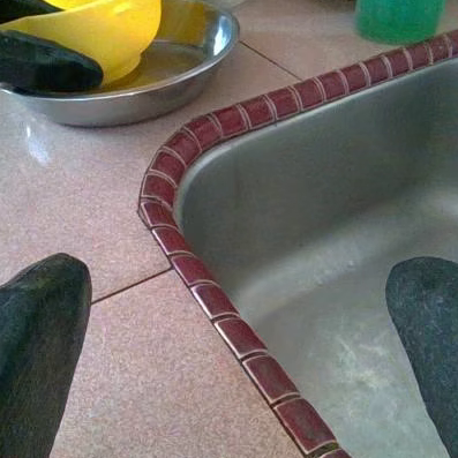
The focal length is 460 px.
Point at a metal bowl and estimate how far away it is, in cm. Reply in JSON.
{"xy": [199, 32], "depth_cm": 32.2}
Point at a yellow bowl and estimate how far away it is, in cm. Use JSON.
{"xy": [109, 20], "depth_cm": 26.0}
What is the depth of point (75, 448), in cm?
14.6
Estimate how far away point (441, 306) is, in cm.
8.1
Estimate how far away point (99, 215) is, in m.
0.22
